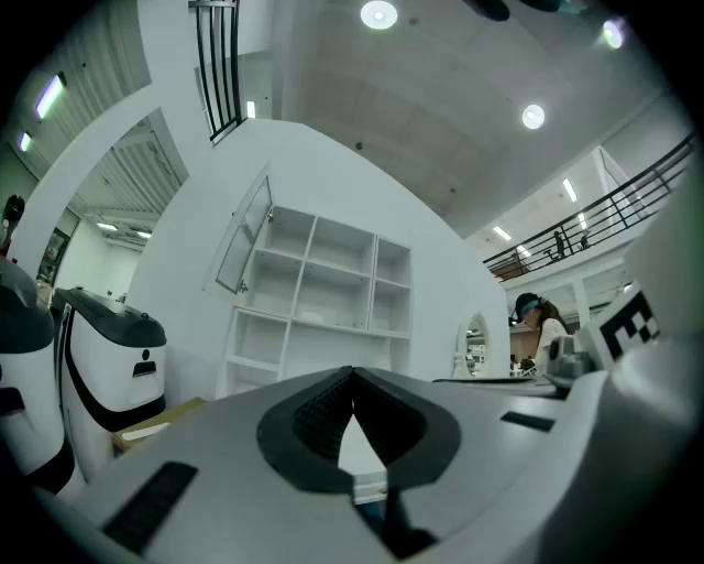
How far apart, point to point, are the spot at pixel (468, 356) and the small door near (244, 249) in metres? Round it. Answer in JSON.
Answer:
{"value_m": 1.91}
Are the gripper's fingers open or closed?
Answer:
The gripper looks closed, with its black fingers meeting at the tips.
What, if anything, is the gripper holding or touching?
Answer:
The gripper does not appear to be holding anything.
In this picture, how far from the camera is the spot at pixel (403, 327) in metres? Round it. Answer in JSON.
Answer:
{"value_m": 1.01}
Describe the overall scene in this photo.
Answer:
A wide fisheye view shows a bright, white indoor space with round ceiling lights and a railed upper level. An empty white shelving unit with an open door stands against the wall, with white and black machines on the left. A person with long hair, wearing a dark cap, is on the right.
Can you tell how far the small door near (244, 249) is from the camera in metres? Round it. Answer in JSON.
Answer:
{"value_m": 0.68}
